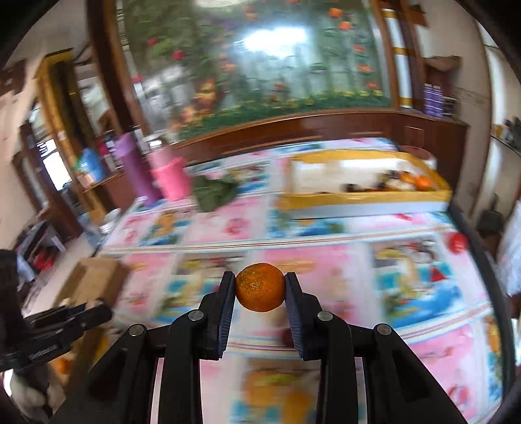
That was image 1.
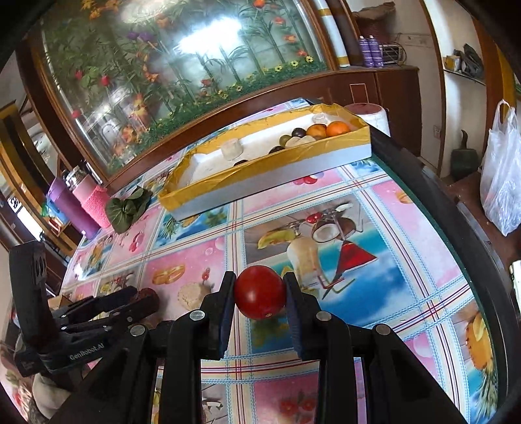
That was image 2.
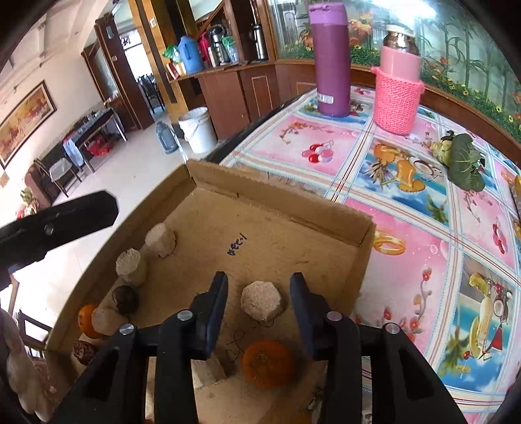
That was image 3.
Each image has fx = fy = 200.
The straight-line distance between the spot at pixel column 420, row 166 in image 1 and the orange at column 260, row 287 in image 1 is 0.429 m.
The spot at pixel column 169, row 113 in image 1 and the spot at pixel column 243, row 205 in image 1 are 1.300 m apart.
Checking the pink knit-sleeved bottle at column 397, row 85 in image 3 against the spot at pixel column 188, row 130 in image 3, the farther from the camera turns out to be the spot at pixel column 188, row 130 in image 3.
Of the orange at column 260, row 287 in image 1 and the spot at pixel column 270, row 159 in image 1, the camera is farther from the spot at pixel column 270, row 159 in image 1.
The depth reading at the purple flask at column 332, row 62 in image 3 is 0.224 m.
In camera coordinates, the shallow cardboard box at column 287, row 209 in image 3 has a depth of 0.173 m.
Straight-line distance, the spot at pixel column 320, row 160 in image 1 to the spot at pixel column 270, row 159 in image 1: 0.145 m.
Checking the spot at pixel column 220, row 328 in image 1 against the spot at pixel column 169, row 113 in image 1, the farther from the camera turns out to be the spot at pixel column 169, row 113 in image 1.
